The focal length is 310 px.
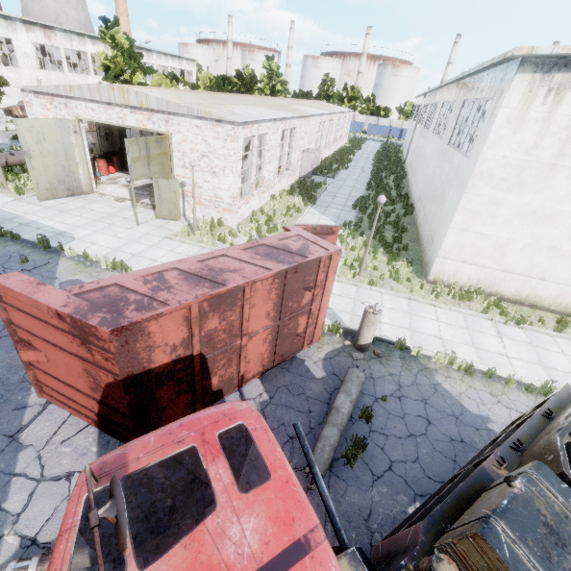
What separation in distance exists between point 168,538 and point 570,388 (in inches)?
296

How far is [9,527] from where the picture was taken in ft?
15.8

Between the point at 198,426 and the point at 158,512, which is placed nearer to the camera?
the point at 198,426

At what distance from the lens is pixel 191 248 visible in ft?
44.8

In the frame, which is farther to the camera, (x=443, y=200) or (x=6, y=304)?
(x=443, y=200)

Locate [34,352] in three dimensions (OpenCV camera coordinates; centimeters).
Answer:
(-472, 125, 567)

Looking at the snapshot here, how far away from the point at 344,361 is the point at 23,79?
4760 centimetres

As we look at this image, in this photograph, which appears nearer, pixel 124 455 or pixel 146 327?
pixel 124 455

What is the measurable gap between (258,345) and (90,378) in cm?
341

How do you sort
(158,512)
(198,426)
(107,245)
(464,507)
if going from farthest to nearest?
(107,245), (158,512), (464,507), (198,426)

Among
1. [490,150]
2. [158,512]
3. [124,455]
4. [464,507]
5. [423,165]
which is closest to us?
[124,455]

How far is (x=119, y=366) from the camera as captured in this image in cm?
481

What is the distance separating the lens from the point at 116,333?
4498 mm

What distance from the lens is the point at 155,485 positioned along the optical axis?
415 cm

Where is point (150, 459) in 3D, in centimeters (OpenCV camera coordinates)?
(-128, 165, 288)

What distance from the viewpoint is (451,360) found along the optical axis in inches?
363

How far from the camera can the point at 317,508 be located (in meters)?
5.62

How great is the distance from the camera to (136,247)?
43.0 ft

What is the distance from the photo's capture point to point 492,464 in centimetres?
439

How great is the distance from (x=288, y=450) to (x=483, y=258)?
1078 centimetres

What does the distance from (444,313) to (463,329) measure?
0.90 meters

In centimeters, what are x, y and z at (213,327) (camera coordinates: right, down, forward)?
(-140, 81, 596)

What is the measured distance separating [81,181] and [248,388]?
16.6m
